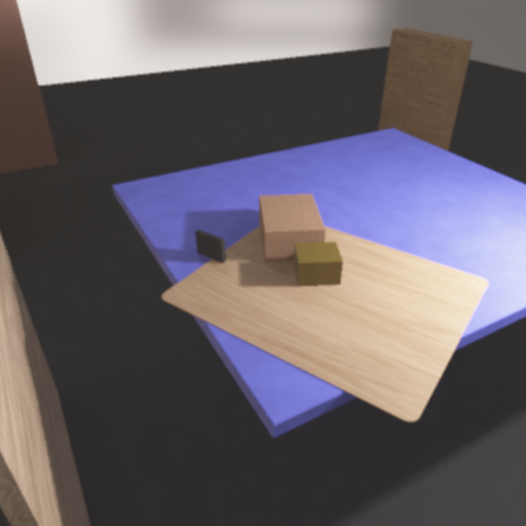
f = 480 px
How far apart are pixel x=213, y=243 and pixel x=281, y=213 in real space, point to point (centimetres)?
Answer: 14.9 centimeters
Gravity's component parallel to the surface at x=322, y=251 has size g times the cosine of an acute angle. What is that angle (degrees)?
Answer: 90 deg
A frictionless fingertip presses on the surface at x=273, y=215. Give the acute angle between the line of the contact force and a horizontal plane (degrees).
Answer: 90 deg
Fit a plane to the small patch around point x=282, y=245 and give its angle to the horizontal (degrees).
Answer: 90 deg
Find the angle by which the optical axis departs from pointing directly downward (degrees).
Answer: 56 deg
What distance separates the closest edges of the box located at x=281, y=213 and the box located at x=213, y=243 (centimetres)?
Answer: 7.4 centimeters
